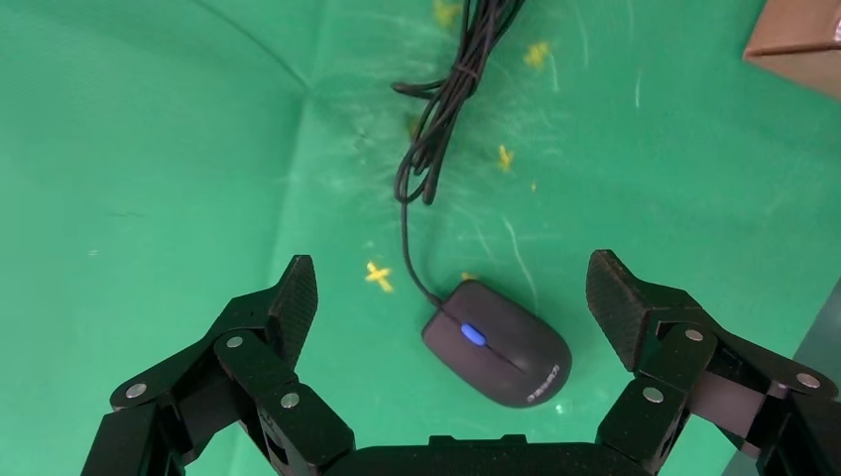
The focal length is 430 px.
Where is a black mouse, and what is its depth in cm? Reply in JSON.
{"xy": [501, 343], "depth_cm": 27.0}
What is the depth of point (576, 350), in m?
0.314
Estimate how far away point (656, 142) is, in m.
0.270
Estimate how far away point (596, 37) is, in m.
0.240
